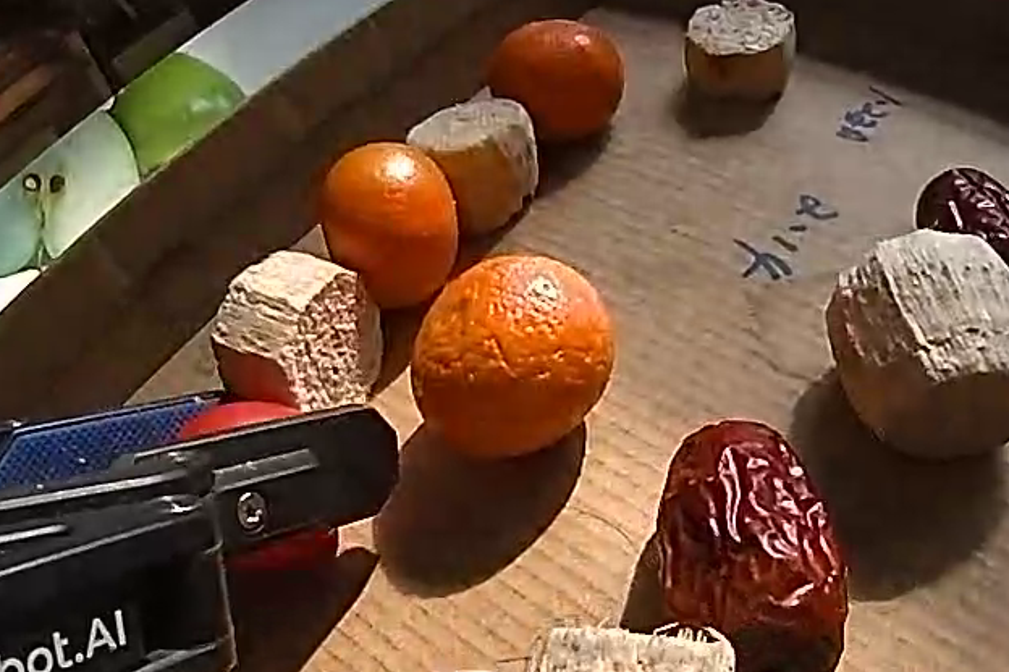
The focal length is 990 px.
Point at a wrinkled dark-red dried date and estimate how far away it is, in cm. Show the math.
Pixel: (752, 551)
Opposite edges: (651, 536), (847, 577)
Size in the image = √((847 − 651)² + (577 − 536)²) = 200 px
True size ≈ 2.9 cm
Depth = focal length × true size ÷ size in the image = 990 × 2.9 ÷ 200 = 14.4 cm
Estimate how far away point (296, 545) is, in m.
0.162
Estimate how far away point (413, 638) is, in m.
0.160
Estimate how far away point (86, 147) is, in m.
0.245
